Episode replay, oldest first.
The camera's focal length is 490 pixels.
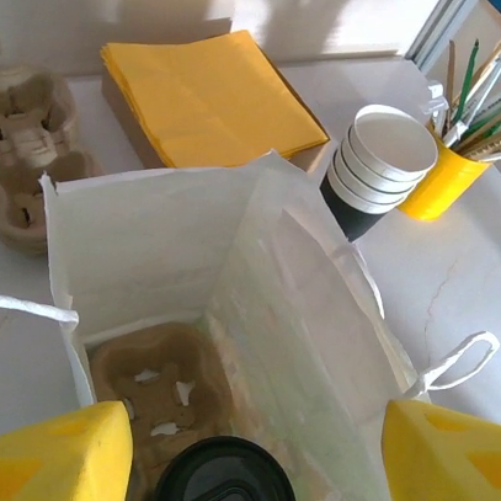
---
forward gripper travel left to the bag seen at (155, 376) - 26.8 cm.
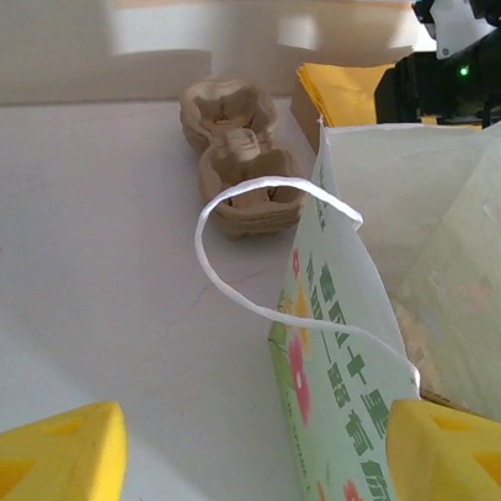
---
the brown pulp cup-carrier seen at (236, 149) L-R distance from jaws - Left by 1.6 cm.
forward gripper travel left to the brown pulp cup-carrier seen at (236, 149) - 43.7 cm.
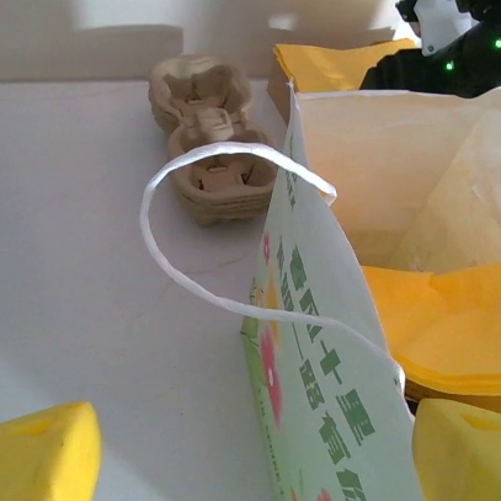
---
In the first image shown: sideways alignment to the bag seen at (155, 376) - Left by 8.6 cm.
